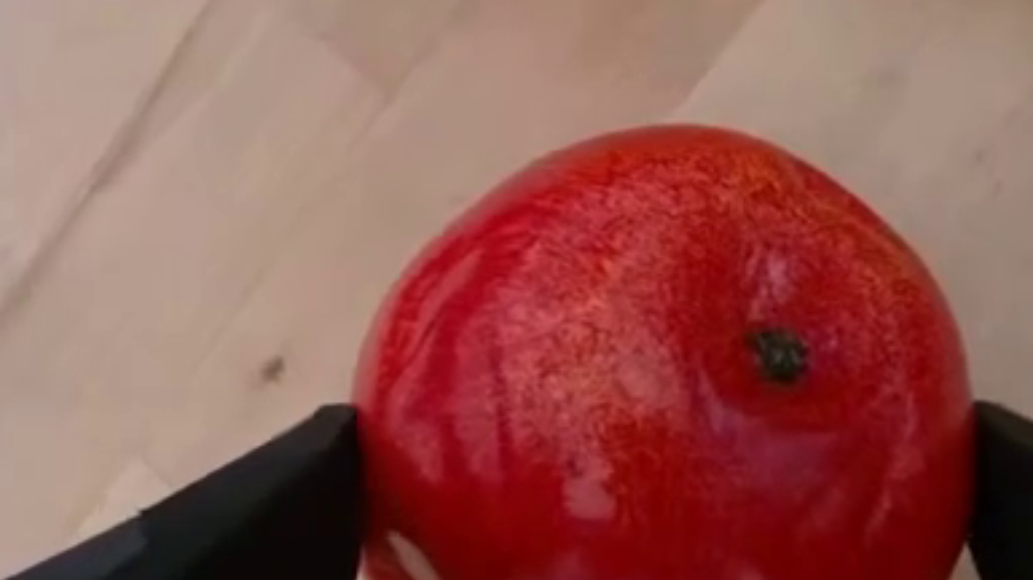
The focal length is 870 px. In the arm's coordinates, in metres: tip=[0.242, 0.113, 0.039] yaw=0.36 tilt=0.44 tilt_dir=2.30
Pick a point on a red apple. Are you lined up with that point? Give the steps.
Red apple: at (664, 393)
Spot straight below the gripper: (658, 450)
Offset right in the image ≈ 0.003 m
Offset up in the image ≈ 0.008 m
Image right, in the arm's axes = (cos(yaw), sin(yaw)) = (cos(0.36), sin(0.36)) = (0.936, 0.352)
Image up, in the arm's axes = (-sin(yaw), cos(yaw)) = (-0.352, 0.936)
Move = offset right * image right + offset up * image up = 0.003 * (0.936, 0.352) + 0.008 * (-0.352, 0.936) = (0.000, 0.009) m
New position = tip + move = (0.242, 0.113) + (0.000, 0.009) = (0.242, 0.122) m
Distance to move = sqrt(0.000^2 + 0.009^2) = 0.009 m
Lined up (within 0.02 m)? 0.009 < 0.02, so yes
